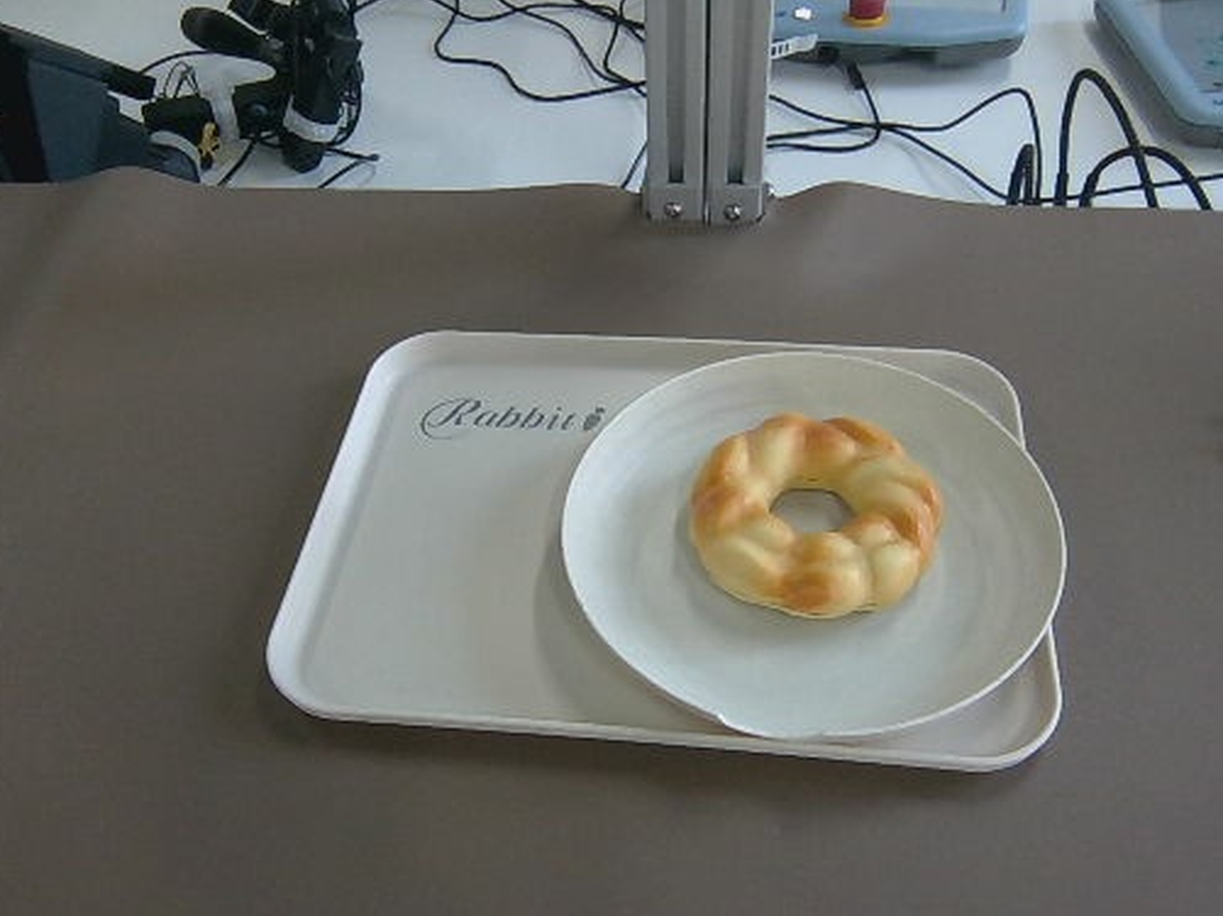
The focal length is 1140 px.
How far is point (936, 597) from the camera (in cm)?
45.5
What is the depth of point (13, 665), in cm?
46.8
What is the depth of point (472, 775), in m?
0.424
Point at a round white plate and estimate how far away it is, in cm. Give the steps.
Pixel: (779, 675)
Endpoints: (565, 545), (1063, 545)
Size in the image = 1063 - 565 = 498 px
Physical size ≈ 19.7 cm
Depth = focal length × physical size / size in the image = 1140 × 19.7 / 498 = 45.1 cm
